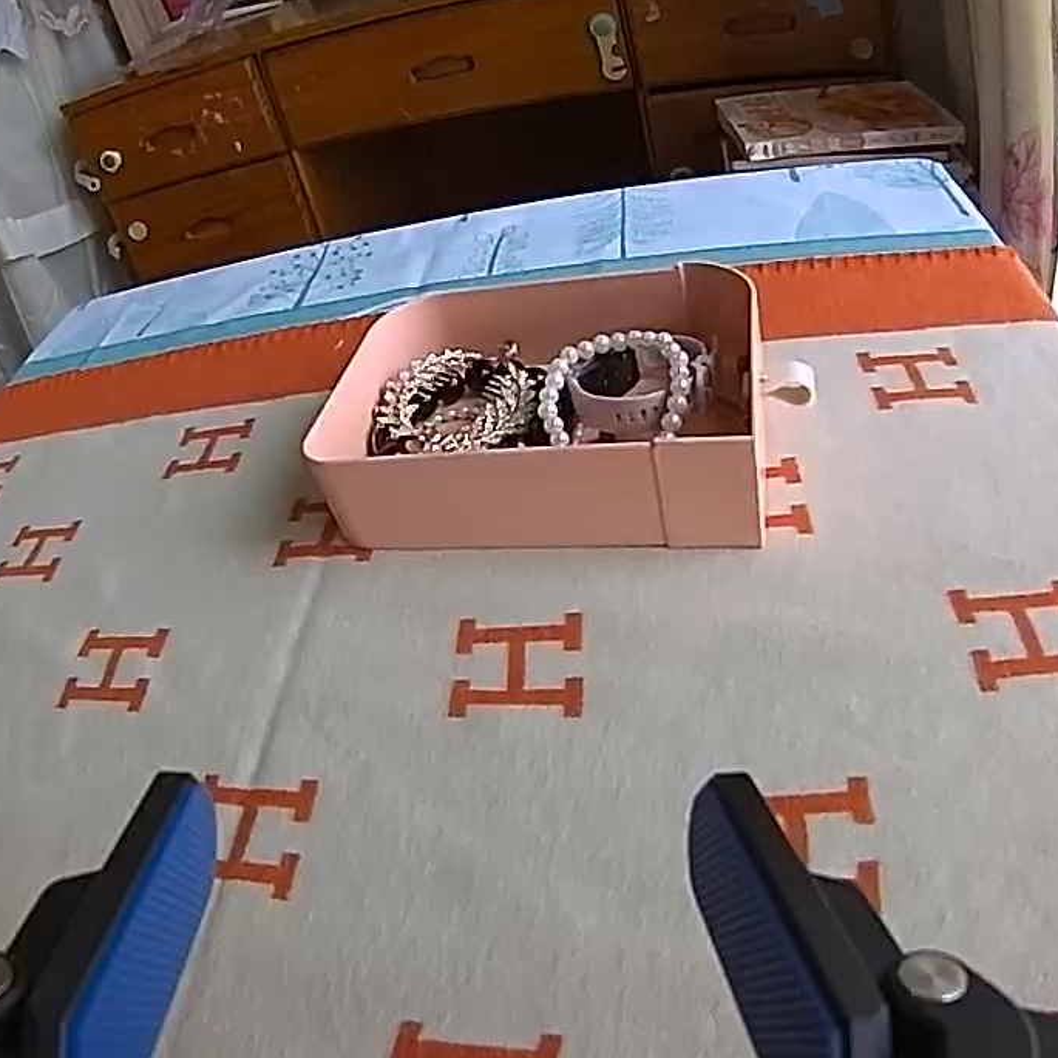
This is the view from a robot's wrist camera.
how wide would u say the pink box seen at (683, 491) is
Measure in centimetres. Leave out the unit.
18.1
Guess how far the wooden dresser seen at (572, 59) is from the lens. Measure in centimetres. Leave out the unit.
109.0
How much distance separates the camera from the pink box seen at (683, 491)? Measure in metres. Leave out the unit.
0.322
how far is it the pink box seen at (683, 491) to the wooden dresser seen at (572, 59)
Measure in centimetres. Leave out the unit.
97.7
